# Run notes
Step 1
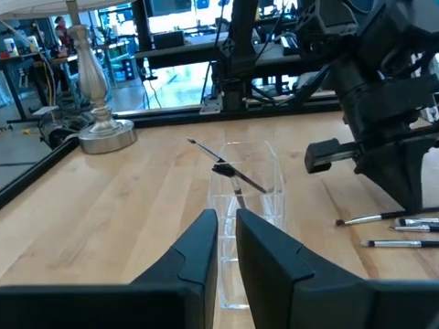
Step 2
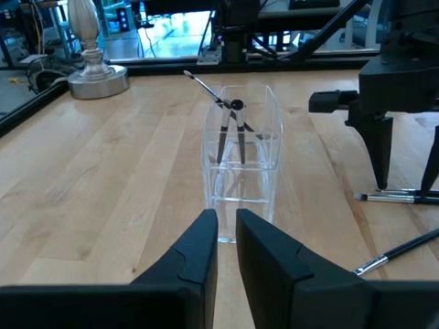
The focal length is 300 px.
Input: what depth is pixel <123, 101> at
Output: roughly 55.1cm
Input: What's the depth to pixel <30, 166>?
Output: roughly 36.8cm
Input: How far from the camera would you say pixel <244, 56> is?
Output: roughly 67.3cm
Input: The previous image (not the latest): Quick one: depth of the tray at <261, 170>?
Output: roughly 47.5cm
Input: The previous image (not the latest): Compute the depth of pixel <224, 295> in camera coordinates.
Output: roughly 26.7cm
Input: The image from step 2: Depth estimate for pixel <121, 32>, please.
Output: roughly 353.1cm
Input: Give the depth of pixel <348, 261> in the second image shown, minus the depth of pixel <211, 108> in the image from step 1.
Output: -49.9cm
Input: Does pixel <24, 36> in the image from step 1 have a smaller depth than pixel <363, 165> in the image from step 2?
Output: no
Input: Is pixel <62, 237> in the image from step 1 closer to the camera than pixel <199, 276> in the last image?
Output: no
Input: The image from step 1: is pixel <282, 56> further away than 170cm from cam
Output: no
